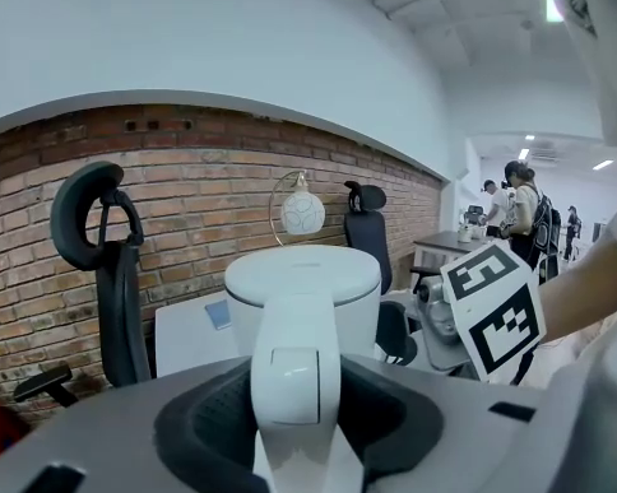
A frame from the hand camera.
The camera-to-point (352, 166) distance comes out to 1178 millimeters.
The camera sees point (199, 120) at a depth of 604 millimeters.
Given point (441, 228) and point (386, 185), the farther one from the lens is point (441, 228).
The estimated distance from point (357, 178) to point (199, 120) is 959 millimeters.
